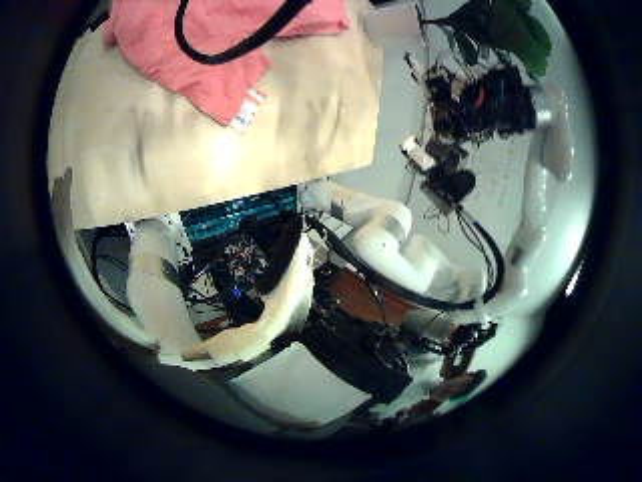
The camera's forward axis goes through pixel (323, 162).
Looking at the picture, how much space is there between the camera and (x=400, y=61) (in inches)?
35.06

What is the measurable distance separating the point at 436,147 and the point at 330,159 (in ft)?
1.111

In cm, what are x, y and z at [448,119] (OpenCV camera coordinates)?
(15.8, -5.5, 15.3)

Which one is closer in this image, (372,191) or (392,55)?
(392,55)

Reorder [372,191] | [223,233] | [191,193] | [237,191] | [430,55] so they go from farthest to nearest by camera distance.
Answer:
[372,191], [430,55], [223,233], [237,191], [191,193]

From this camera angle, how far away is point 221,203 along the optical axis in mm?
313

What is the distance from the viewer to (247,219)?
0.363m

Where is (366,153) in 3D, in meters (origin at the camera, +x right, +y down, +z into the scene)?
(0.192, -0.040, 0.666)

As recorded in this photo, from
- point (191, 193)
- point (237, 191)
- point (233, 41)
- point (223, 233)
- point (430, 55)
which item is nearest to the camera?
point (233, 41)

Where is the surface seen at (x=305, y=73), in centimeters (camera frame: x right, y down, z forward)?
(-4.3, -22.0, 33.9)

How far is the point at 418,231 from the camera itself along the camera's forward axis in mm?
1019

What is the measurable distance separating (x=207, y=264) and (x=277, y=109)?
44.2 centimetres

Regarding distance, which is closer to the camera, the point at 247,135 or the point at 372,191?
the point at 247,135

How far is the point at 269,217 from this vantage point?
16.24 inches

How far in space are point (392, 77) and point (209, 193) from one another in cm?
122.3

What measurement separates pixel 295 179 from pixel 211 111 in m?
0.258

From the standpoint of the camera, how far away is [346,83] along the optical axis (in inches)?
18.08

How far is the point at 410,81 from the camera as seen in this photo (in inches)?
34.97

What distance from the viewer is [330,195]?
417mm

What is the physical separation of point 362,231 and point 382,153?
37.09 inches

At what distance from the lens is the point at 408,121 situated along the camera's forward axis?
3.155ft

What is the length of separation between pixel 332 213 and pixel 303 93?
1.084 ft

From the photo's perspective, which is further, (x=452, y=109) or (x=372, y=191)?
(x=372, y=191)
